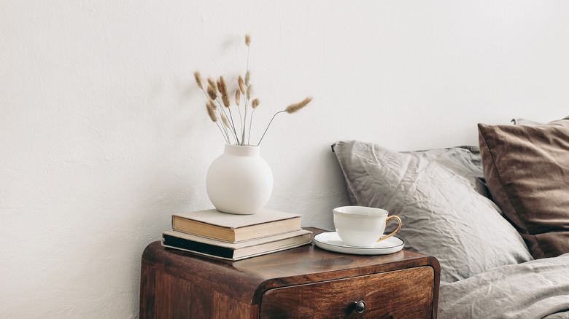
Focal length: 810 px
- Check the length of the white teacup at pixel [362, 225].
- 0.11 metres
- Before I do anything, I need to know how wide the white ceramic vase at pixel [239, 180] is.
- 0.11 metres
- Next: overall length of the beige book at pixel [236, 247].
- 0.24 metres
- Longest dimension, the stack of book at pixel [235, 234] vs the white saucer at pixel [344, 248]: which is greater?
- the stack of book
